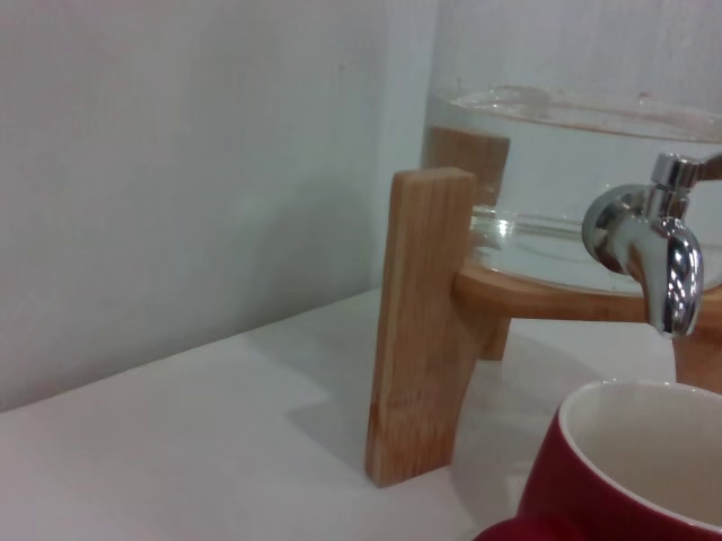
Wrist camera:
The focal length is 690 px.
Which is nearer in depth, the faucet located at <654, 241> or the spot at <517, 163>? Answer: Going with the faucet located at <654, 241>.
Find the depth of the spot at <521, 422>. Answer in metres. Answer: 0.365 m, roughly.
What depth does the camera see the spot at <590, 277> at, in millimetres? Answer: 266 mm from the camera.
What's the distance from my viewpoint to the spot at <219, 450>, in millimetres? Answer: The camera is 321 mm from the spot at <219, 450>.
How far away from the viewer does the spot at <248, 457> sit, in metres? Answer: 0.318 m from the camera.
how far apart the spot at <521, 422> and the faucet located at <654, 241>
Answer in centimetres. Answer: My estimate is 16.8 cm.
